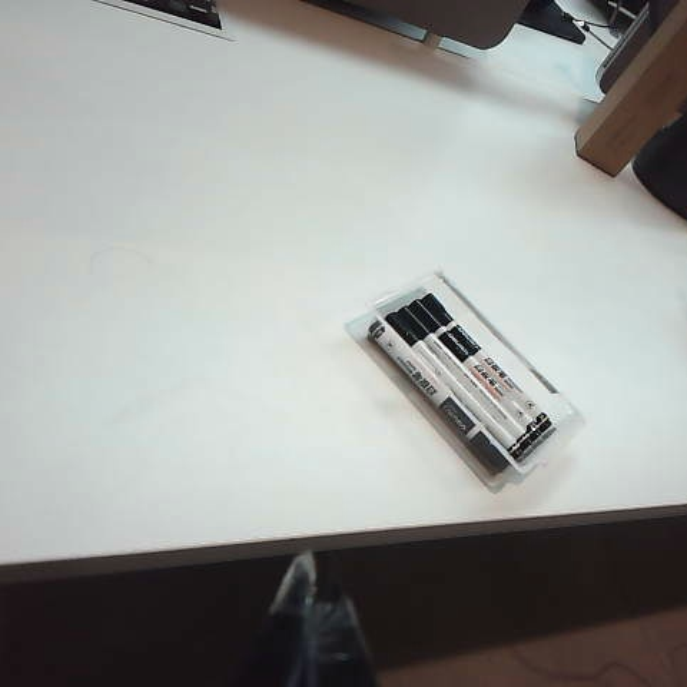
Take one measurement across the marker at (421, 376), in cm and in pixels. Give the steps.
Real size ≈ 14.1 cm
Opposite edges: (375, 323), (503, 469)
Size in the image = √((503 - 375)² + (469 - 323)²) = 194 px
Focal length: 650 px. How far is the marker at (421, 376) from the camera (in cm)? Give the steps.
Distance from the camera = focal length · real size / size in the image = 650 · 14.1 / 194 = 47.2 cm
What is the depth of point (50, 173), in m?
0.46
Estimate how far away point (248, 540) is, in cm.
35.5
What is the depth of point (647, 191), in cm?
94.7
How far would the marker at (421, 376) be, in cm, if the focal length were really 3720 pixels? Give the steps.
Distance from the camera = focal length · real size / size in the image = 3720 · 14.1 / 194 = 270.4 cm
